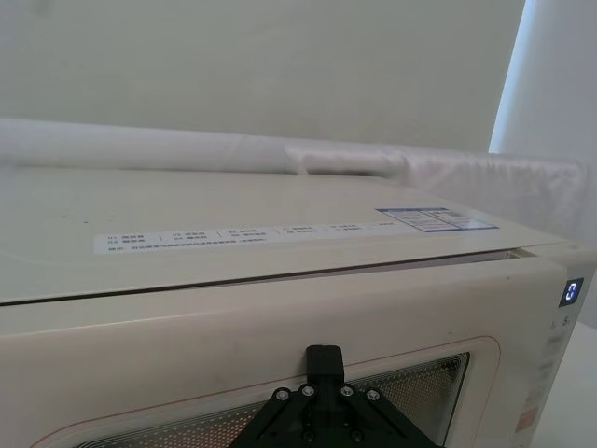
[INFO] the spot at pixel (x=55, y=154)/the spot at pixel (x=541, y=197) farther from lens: The spot at pixel (x=541, y=197).
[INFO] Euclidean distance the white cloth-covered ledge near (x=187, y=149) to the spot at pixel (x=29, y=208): 193 mm.
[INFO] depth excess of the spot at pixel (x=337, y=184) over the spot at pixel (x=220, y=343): 280 mm.
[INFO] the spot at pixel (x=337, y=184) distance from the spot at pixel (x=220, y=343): 307 mm.
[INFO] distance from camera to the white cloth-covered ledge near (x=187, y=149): 408 mm.
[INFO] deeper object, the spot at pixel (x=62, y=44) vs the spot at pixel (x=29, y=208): The spot at pixel (x=62, y=44).
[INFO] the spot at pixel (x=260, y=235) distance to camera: 234 mm.
